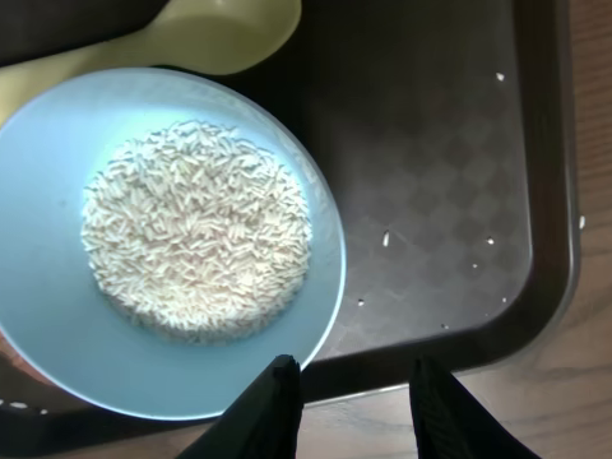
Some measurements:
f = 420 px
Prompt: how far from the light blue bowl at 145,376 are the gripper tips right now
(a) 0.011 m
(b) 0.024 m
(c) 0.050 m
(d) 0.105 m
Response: (d) 0.105 m

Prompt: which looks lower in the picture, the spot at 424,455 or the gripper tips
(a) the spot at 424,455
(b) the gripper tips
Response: (a) the spot at 424,455

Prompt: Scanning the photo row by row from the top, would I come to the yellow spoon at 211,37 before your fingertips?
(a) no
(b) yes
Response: (b) yes

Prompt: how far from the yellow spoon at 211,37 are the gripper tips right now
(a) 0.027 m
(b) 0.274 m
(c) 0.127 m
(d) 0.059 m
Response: (c) 0.127 m

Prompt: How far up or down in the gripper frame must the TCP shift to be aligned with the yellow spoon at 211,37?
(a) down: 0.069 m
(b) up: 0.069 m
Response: (b) up: 0.069 m

